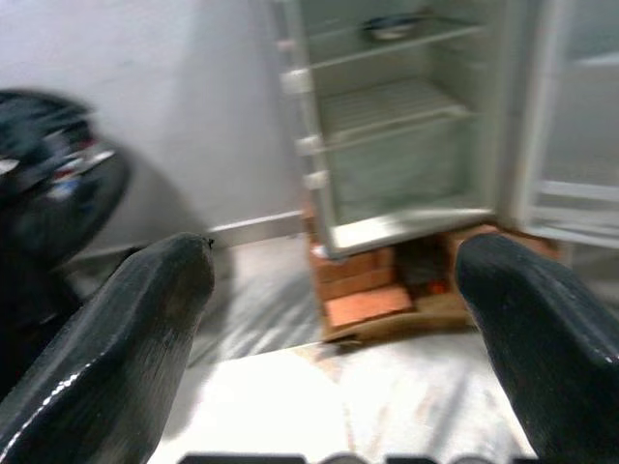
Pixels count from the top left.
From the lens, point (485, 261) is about 8.5 cm away.
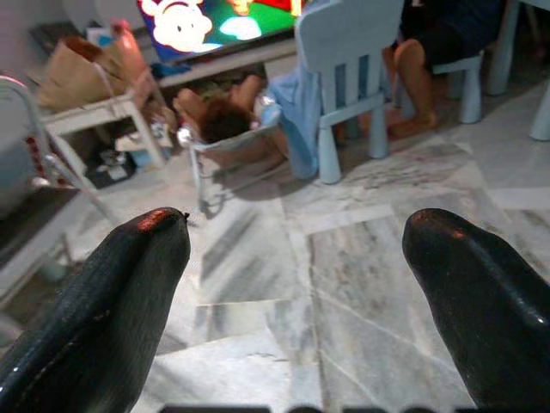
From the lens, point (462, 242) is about 7.7 cm away.
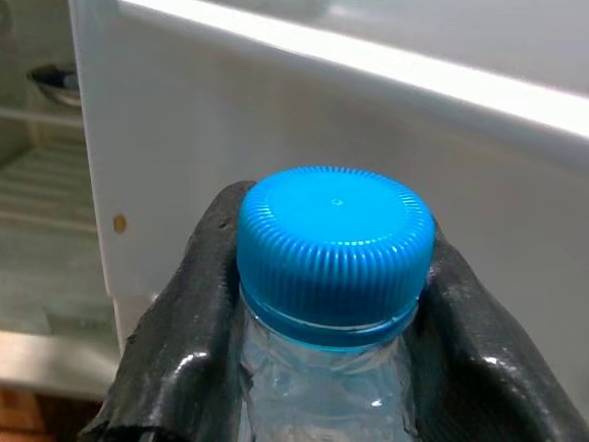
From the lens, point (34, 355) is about 65.2 cm away.
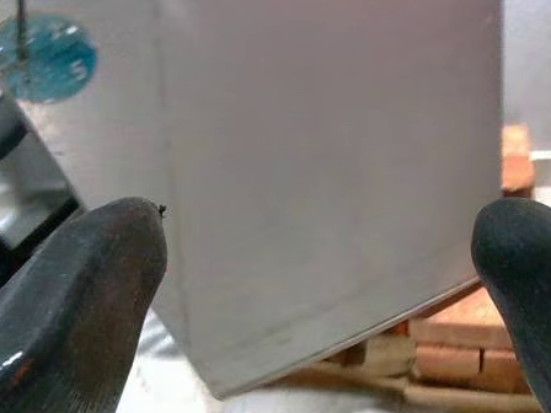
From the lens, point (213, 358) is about 61.3 cm away.
